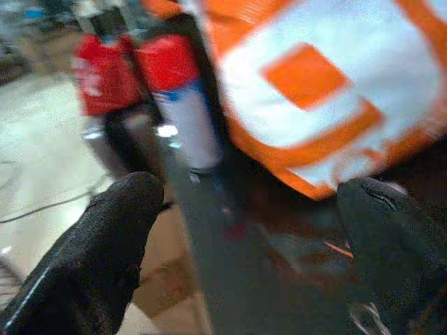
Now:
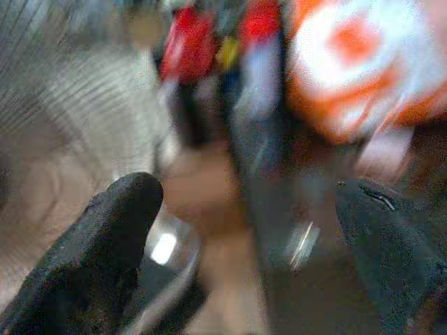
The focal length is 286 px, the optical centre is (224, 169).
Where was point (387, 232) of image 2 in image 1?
on the gripper
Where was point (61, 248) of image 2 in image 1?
on the gripper
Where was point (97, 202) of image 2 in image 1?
on the gripper
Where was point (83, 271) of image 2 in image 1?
on the gripper
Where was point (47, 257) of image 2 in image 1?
on the gripper
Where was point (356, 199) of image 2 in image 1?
on the gripper
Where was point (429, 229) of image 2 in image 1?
on the gripper
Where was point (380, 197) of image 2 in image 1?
on the gripper
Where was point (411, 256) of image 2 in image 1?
on the gripper
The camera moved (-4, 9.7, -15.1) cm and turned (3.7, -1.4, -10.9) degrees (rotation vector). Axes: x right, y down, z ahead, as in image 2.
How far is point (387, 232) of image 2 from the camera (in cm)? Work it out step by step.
In image 1: it moves with the camera, so can't triangulate
Depth by eye ~ 7.2 cm
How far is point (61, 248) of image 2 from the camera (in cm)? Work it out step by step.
In image 1: it moves with the camera, so can't triangulate
Depth by eye ~ 6.2 cm
